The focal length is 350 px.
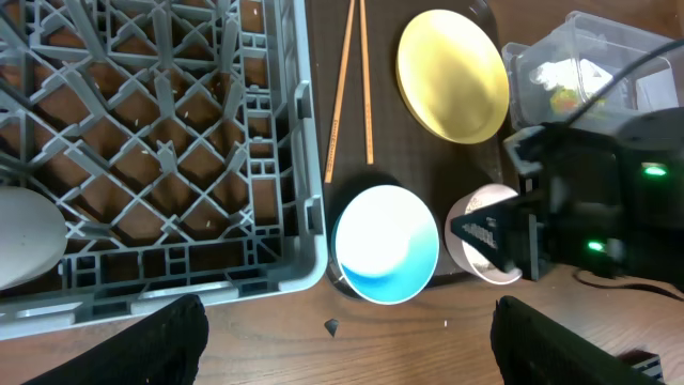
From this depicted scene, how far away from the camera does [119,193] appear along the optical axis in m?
0.301

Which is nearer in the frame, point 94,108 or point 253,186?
point 94,108

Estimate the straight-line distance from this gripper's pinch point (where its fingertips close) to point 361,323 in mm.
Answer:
308

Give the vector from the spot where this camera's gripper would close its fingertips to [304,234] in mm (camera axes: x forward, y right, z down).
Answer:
(195, -33, 1)

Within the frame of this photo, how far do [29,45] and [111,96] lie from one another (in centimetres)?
6.6

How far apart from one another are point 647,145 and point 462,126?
0.262m

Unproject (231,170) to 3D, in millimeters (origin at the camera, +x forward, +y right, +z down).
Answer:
(336, -110, -22)

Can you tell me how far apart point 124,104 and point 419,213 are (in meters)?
0.308

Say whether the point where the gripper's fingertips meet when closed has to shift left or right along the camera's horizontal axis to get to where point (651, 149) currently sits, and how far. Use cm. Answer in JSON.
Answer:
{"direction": "right", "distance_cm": 19.1}

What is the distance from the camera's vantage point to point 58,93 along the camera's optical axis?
0.296 meters

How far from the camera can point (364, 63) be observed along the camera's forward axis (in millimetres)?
424

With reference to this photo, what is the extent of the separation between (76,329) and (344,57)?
375 millimetres

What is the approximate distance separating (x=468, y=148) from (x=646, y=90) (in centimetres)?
43.2

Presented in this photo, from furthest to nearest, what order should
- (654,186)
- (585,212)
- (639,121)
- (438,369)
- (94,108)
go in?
(438,369) → (94,108) → (585,212) → (639,121) → (654,186)

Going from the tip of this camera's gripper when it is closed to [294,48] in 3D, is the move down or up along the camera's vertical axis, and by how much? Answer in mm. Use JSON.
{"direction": "up", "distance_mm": 156}

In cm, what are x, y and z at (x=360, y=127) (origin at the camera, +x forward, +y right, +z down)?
(41.0, 1.9, -7.7)

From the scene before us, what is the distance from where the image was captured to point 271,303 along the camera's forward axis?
1.141 feet

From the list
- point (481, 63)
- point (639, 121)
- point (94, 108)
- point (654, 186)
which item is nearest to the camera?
point (654, 186)

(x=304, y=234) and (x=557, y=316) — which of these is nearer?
(x=304, y=234)

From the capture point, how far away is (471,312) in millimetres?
442

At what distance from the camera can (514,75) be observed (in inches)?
20.73

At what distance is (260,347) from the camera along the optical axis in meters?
0.338

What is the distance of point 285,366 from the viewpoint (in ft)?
1.131

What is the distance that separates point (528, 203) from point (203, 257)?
294 mm

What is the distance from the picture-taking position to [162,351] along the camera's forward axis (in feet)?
0.244

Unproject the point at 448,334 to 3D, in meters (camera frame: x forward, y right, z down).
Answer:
(0.424, 0.127, 0.173)
